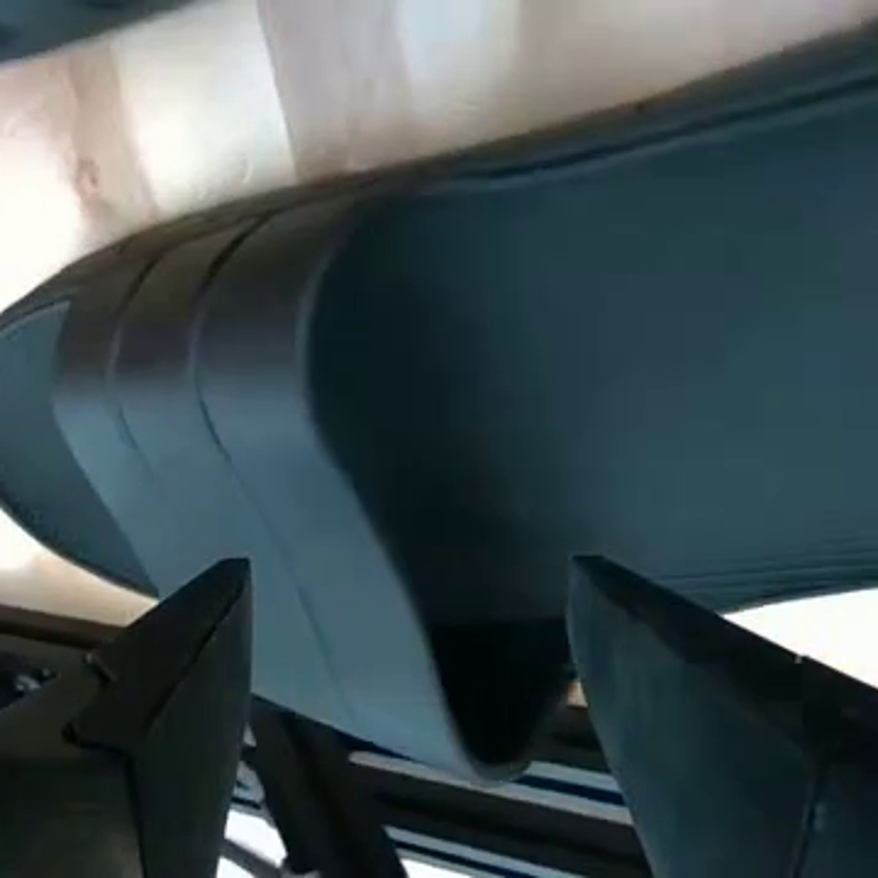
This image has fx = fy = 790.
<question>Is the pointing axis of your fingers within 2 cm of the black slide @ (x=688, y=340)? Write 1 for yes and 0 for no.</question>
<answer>0</answer>
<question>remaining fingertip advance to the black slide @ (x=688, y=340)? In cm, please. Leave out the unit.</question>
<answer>4.1</answer>
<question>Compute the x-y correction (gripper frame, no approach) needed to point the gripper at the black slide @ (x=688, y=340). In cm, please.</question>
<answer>right: 5.2, up: 2.6</answer>
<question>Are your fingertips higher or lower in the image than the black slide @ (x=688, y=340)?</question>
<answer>lower</answer>
